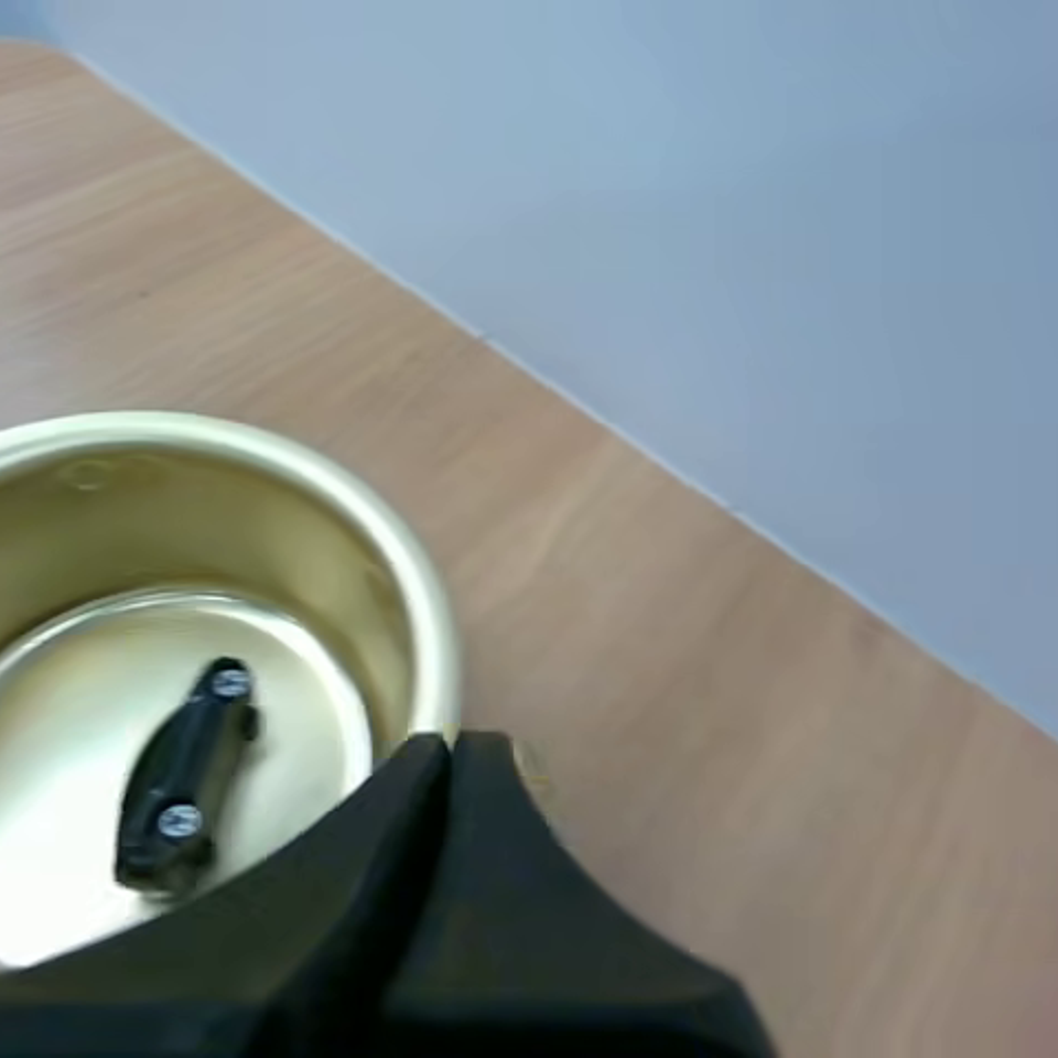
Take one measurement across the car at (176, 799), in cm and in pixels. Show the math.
True span ≈ 6.8 cm
Edge pixels: (145, 889), (227, 658)
Apparent span = √((227 − 145)² + (889 − 658)²) = 245 px
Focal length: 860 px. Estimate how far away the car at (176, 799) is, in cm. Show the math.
Distance = focal length × true span ÷ apparent span = 860 × 6.8 ÷ 245 = 23.9 cm
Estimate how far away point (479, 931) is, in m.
0.06
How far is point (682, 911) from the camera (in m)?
0.26
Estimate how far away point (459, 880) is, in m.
0.07
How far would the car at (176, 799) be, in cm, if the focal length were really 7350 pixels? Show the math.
Distance = focal length × true span ÷ apparent span = 7350 × 6.8 ÷ 245 = 204.0 cm
